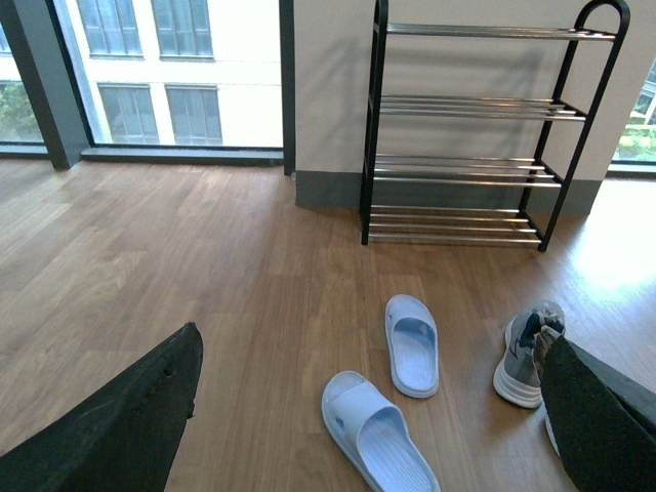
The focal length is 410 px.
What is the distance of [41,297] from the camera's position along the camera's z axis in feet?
2.950

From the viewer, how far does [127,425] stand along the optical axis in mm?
69

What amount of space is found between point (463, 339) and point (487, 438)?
0.207 metres

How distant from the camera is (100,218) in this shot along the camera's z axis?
1218 mm

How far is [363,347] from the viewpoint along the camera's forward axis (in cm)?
78.2

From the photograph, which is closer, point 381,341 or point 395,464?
point 395,464

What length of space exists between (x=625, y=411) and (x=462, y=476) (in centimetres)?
60.2

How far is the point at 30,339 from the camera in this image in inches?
31.01

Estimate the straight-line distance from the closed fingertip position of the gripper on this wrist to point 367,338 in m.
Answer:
0.719

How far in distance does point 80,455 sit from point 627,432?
0.090 metres

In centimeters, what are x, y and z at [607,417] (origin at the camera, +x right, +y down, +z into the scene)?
(5.2, 3.1, 7.5)

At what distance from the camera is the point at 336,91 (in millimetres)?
1097

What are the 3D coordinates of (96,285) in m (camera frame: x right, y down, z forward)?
(-0.532, 0.078, 0.939)

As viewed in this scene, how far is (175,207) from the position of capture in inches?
50.74

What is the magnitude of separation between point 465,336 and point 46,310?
87.6 centimetres

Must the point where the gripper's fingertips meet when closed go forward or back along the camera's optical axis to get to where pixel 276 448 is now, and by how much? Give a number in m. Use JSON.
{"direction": "forward", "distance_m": 0.510}

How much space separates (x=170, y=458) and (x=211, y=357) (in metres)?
0.703

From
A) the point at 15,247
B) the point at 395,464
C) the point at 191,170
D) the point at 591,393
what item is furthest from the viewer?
the point at 191,170

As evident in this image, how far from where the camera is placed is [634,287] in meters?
0.948

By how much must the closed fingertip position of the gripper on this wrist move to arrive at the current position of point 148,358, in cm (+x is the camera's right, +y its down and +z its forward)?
(-4.6, 0.0, -1.8)

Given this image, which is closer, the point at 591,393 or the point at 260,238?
the point at 591,393

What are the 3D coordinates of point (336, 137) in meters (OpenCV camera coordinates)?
(0.027, -0.322, 1.162)

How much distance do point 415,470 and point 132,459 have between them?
0.570 m

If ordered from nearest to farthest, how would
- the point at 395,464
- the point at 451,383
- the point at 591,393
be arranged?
the point at 591,393, the point at 395,464, the point at 451,383

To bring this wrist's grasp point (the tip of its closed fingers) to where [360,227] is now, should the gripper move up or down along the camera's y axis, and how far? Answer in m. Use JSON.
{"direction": "up", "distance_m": 0.091}

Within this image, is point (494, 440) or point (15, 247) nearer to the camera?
point (494, 440)

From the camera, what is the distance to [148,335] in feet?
2.587
